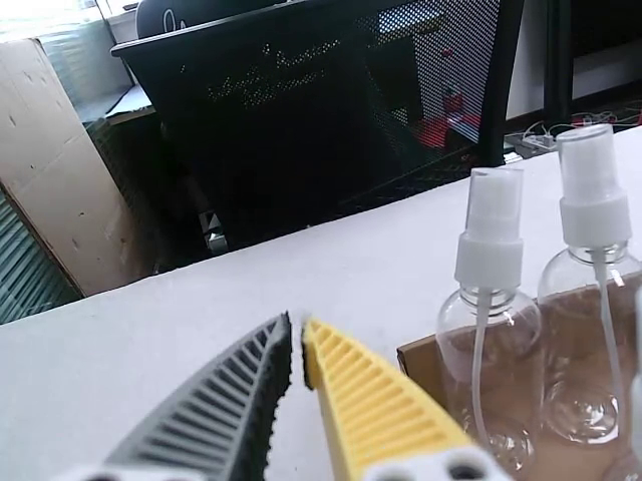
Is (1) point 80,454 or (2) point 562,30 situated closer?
(1) point 80,454

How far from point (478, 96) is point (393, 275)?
0.38 meters

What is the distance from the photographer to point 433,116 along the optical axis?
0.64m

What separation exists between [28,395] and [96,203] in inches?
39.88

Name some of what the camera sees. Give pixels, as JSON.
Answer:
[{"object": "black mesh chair", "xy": [330, 109]}]

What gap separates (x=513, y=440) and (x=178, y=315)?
0.29 meters

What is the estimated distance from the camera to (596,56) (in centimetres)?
199.5

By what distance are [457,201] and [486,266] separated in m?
0.29

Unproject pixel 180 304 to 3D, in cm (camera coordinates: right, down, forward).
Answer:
(-13.3, 5.8, 42.3)

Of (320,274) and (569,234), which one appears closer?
(569,234)

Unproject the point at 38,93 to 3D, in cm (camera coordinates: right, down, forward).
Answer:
(-72.9, -38.0, 116.5)

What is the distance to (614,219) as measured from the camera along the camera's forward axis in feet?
0.55

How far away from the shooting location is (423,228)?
1.389ft

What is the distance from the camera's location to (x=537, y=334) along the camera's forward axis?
0.18m

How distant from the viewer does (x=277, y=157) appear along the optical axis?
634 mm

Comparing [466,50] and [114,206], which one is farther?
[114,206]

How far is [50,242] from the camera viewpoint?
102.5 cm

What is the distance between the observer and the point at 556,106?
2.02 m
